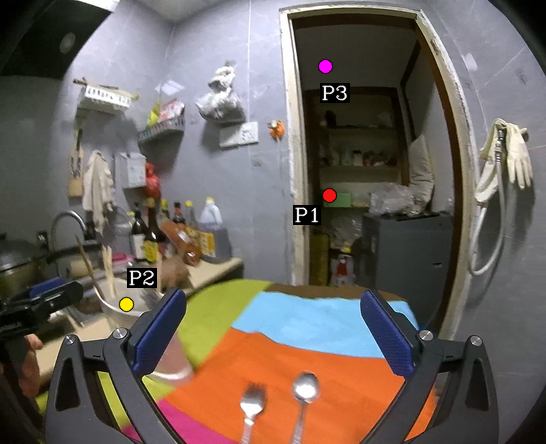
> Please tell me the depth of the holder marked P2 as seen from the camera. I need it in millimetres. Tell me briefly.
Roughly 268 millimetres from the viewpoint.
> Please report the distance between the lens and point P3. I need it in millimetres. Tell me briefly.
Point P3 sits about 1534 millimetres away.
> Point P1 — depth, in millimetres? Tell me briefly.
Roughly 1801 millimetres from the viewpoint.
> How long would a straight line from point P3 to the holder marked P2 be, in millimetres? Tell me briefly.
Roughly 2247 millimetres in a straight line.
